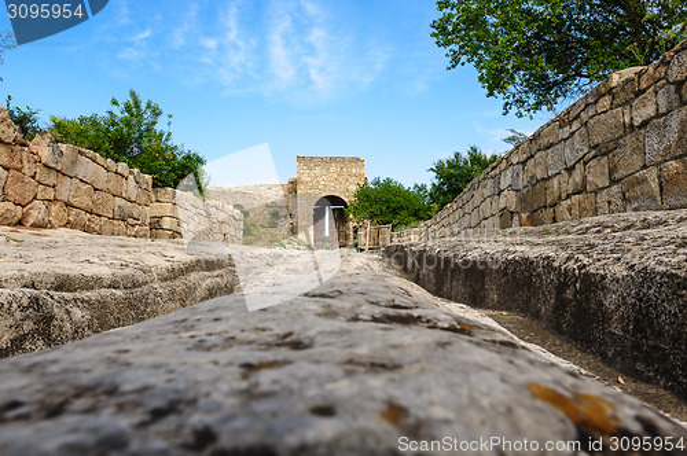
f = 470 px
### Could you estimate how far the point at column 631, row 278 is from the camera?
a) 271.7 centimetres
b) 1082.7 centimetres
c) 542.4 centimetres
a

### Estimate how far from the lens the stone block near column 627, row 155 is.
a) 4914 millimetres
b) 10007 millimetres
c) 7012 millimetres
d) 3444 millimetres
a

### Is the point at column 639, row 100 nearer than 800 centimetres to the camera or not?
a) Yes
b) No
a

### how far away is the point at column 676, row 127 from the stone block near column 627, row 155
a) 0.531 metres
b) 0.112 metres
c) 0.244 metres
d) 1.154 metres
a

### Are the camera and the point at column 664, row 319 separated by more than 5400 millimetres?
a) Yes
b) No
b

